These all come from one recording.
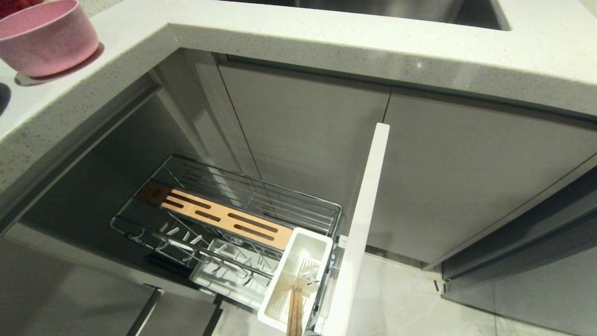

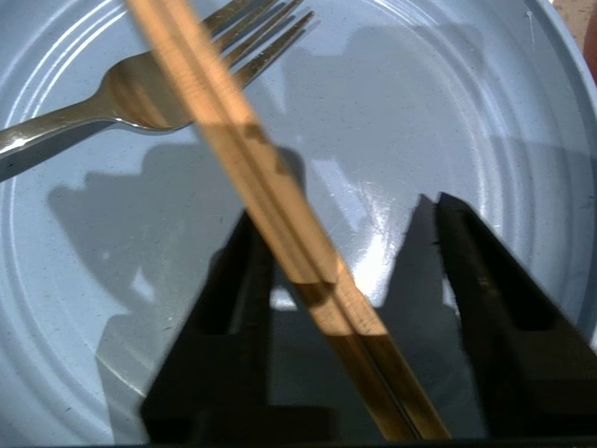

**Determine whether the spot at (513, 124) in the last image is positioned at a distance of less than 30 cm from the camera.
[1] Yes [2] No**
1

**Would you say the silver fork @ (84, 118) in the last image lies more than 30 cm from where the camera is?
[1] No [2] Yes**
1

